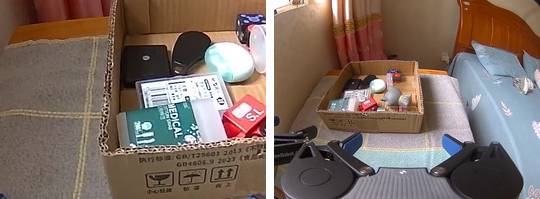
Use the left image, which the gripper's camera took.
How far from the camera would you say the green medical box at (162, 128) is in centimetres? 29
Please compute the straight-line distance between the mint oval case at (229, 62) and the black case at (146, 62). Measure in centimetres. 9
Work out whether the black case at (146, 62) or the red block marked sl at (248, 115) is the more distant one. black case
